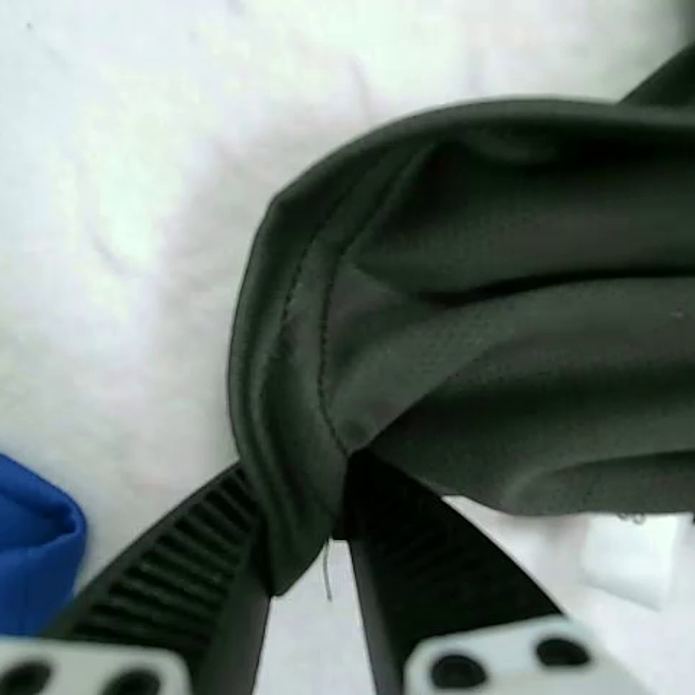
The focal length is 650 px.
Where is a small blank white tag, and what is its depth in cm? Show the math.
Pixel: (630, 549)
Edge pixels: (587, 534), (675, 562)
Span in pixels = √((675 − 587)² + (562 − 534)²) = 92 px
Actual span ≈ 1.7 cm
Depth = focal length × actual span / span in pixels = 650 × 1.7 / 92 = 12.0 cm
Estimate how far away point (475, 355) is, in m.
0.11
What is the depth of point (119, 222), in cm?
11.8
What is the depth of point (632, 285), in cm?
10.4
